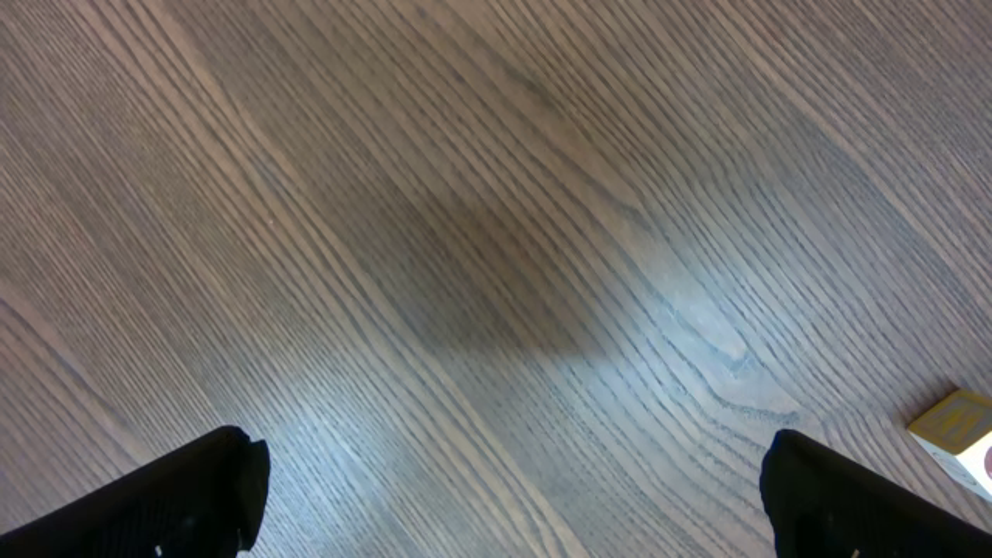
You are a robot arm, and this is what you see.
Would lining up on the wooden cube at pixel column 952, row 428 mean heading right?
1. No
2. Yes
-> 2
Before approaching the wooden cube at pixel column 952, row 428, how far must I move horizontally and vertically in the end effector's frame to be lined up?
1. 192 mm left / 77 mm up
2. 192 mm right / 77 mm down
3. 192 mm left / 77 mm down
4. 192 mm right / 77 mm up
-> 2
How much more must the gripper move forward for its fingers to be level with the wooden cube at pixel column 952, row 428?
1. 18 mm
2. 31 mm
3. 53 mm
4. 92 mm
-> 4
